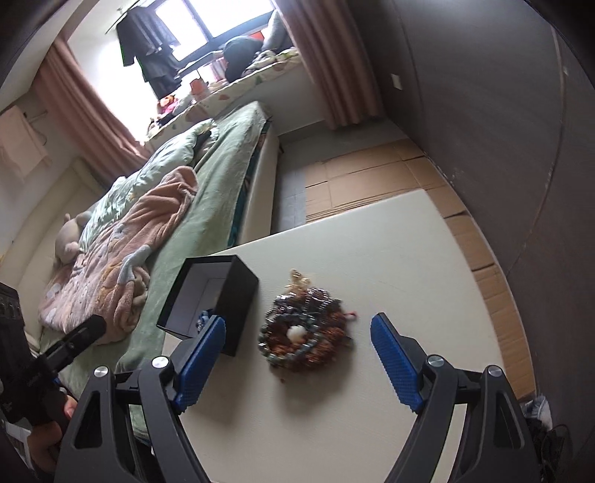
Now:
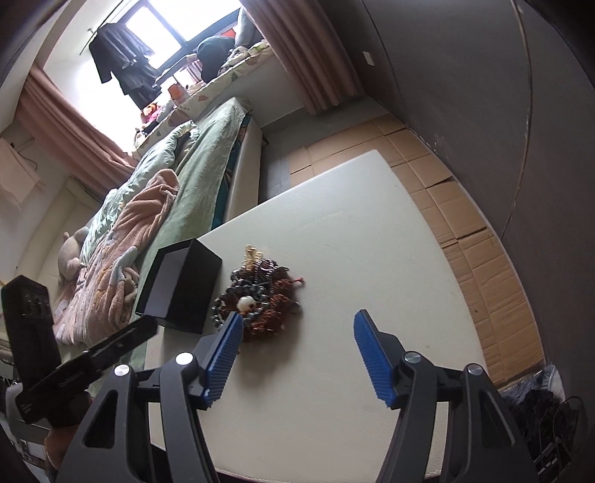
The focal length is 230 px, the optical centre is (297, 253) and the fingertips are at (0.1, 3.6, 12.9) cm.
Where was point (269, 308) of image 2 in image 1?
[323, 340]
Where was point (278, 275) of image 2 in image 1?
[333, 307]
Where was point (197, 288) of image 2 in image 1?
[234, 309]
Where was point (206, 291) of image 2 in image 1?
[242, 312]
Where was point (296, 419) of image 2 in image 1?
[346, 445]
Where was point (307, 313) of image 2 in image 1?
[360, 346]
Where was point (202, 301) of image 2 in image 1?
[237, 322]
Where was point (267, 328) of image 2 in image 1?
[322, 360]
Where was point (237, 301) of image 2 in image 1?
[286, 330]
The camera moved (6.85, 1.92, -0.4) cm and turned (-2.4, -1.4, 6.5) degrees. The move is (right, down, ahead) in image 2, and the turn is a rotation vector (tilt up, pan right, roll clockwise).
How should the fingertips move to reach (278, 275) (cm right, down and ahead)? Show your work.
In image 1: (333, 307)
Lens distortion: small
Without the rotation = (333, 307) rotated by (2.4, 1.4, -6.5) degrees = (344, 292)
Parallax in x = 344 − 278 = 66 px
Pixels from centre = 344 − 297 = 47 px
Depth = (focal length × move right − pixels from centre × move ahead) / parallax = (230 × 6.85 − 47 × (-0.4)) / 66 = (1575.5 − (-18.8)) / 66 = 1594.3 / 66 = 24.2 cm
Right of the camera = (x − centre x) × depth / focal length = (278 − 297) × 24.2 / 230 = -2.0 cm
Down from the camera = (y − centre y) × depth / focal length = (275 − 253) × 24.2 / 230 = 2.3 cm
From the fingertips = (right, down, depth) − fingertips = (-2.0, 2.3, 24.2) − (0.1, 3.6, 12.9) = (-2.1, -1.3, 11.3) cm
Is that point where the fingertips would close? no
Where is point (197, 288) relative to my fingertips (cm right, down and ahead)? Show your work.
In image 1: (234, 309)
Lens distortion: too large to triangulate
Depth ≈ 27.6 cm
Right of the camera ≈ -13.0 cm
Down from the camera ≈ 4.6 cm
From the fingertips = (right, down, depth) − fingertips = (-13.0, 4.6, 27.6) − (0.1, 3.6, 12.9) = (-13.1, 1.0, 14.7) cm
Is that point where the fingertips would close? no
